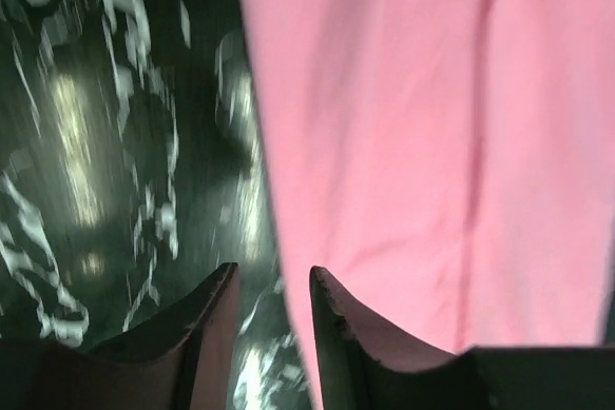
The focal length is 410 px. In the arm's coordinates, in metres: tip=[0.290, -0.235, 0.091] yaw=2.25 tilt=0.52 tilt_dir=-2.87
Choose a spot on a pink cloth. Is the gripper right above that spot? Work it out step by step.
Pink cloth: at (438, 110)
Spot straight below the gripper: (242, 203)
Error right in the image ≈ 0.103 m
Error up in the image ≈ 0.049 m
Image right, in the arm's axes = (cos(yaw), sin(yaw)) = (cos(2.25), sin(2.25)) = (-0.628, 0.778)
Image up, in the arm's axes = (-sin(yaw), cos(yaw)) = (-0.778, -0.628)
Move = error right × image right + error up × image up = 0.103 × (-0.628, 0.778) + 0.049 × (-0.778, -0.628) = (-0.103, 0.049) m
Target = tip + move = (0.290, -0.235) + (-0.103, 0.049) = (0.187, -0.186) m
Length of the move = √((-0.103)² + 0.049²) = 0.114 m
Lined up (within 0.02 m)? 0.114 ≥ 0.02, so no
